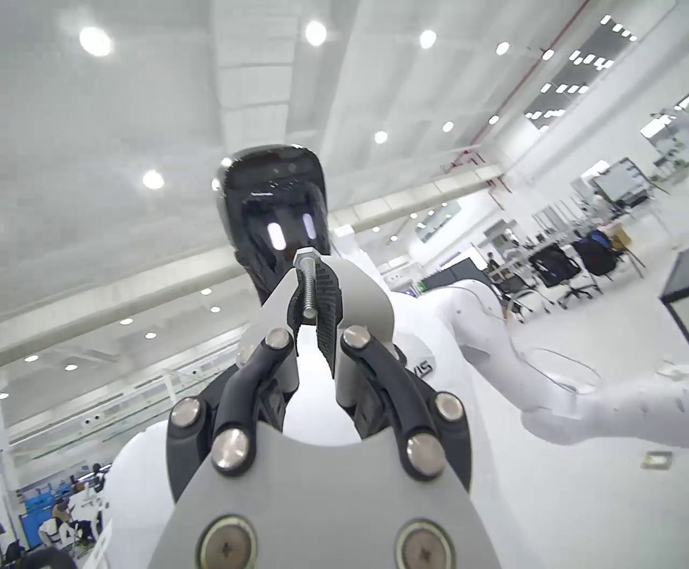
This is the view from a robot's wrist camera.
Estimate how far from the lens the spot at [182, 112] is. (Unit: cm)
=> 311.0 cm
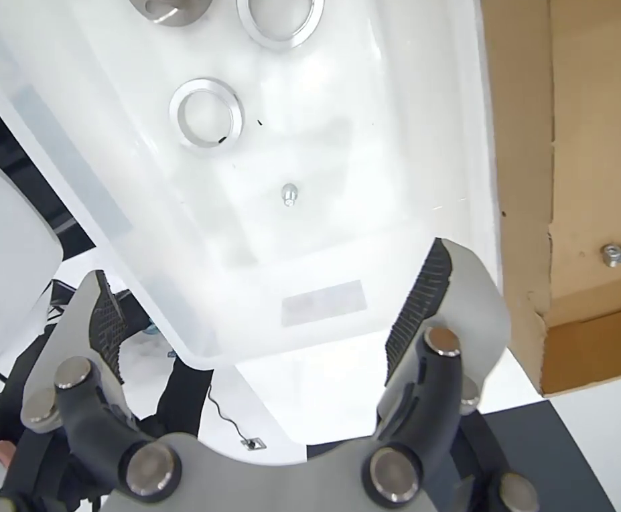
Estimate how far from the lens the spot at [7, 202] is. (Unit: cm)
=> 26.5 cm
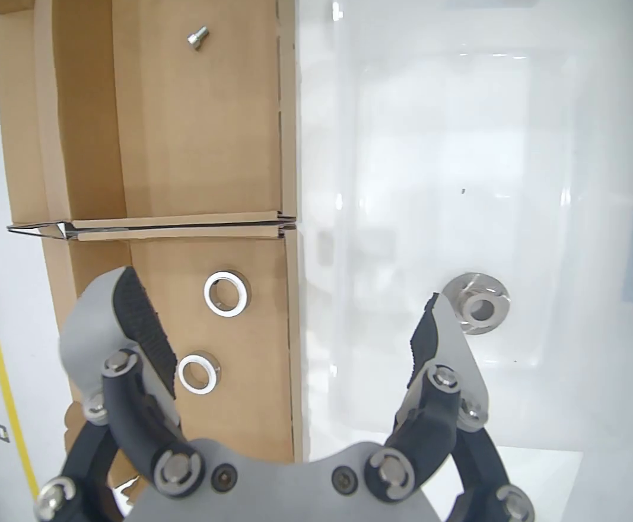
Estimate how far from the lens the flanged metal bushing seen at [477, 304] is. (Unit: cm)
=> 24.9 cm
